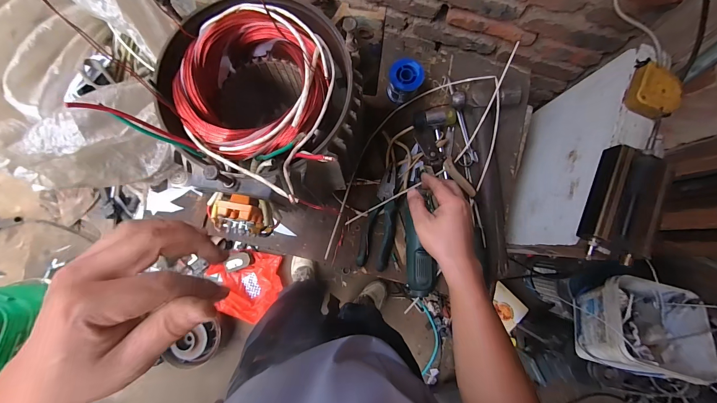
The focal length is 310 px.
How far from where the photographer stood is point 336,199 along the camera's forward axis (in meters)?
0.584

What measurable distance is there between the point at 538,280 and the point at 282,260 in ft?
3.413

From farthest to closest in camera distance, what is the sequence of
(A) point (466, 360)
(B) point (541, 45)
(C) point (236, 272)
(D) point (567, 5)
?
1. (C) point (236, 272)
2. (B) point (541, 45)
3. (D) point (567, 5)
4. (A) point (466, 360)

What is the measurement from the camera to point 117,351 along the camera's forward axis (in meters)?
0.183

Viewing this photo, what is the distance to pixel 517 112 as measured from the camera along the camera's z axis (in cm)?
59.8

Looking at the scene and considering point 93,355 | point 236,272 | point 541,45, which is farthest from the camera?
point 236,272

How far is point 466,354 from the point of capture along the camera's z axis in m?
0.392

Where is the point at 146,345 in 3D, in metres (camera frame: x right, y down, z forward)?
(-0.128, 0.087, 0.186)

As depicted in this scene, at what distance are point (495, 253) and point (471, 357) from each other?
20.6cm

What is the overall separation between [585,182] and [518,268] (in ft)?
2.871

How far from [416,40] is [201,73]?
0.704 m

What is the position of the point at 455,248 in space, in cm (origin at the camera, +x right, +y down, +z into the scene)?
(12.1, 5.8, 38.6)

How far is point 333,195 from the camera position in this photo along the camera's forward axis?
1.918ft

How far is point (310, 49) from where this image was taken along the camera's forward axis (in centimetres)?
33.6

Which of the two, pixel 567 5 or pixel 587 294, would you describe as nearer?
pixel 567 5

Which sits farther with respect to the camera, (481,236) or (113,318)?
(481,236)

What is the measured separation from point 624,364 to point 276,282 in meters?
1.156

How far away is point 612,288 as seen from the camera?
0.814 m

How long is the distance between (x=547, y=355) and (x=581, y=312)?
0.217 metres

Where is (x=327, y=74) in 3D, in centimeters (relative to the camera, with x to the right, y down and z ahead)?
(-3.5, -14.1, 34.2)

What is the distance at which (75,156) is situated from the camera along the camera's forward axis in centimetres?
42.3

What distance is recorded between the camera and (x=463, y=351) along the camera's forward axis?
39.5cm
